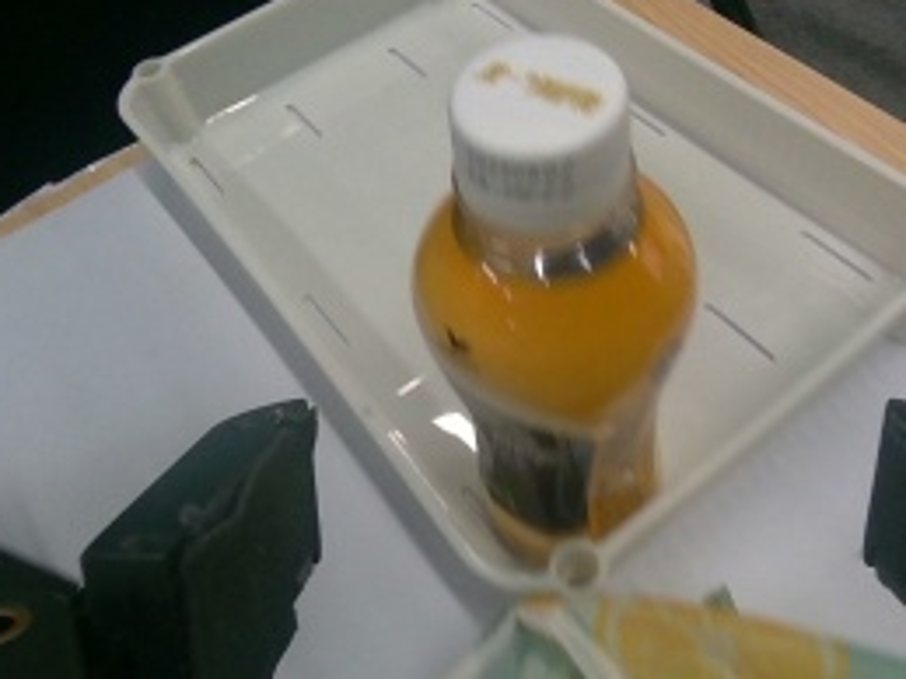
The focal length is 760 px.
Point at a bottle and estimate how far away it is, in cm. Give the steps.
Position in the image: (557, 278)
Edges: (428, 338), (687, 242)
Apparent size = √((687 − 428)² + (338 − 242)²) = 276 px
Actual size ≈ 6.0 cm
Depth = focal length × actual size ÷ apparent size = 760 × 6.0 ÷ 276 = 16.5 cm
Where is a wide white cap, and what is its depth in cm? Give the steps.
Position in the image: (540, 96)
Edges: (534, 36), (546, 228)
Apparent size = √((546 − 534)² + (228 − 36)²) = 192 px
Actual size ≈ 3.7 cm
Depth = focal length × actual size ÷ apparent size = 760 × 3.7 ÷ 192 = 14.6 cm
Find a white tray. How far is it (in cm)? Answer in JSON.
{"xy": [288, 113], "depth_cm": 38.8}
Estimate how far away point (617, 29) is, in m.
0.348
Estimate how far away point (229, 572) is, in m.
0.070
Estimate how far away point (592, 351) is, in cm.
15.7
